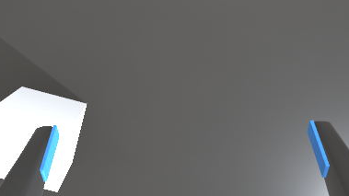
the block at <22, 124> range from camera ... 0.217 meters
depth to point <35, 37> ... 0.246 meters
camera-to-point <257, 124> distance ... 0.263 meters
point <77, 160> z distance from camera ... 0.265 meters
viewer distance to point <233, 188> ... 0.273 meters
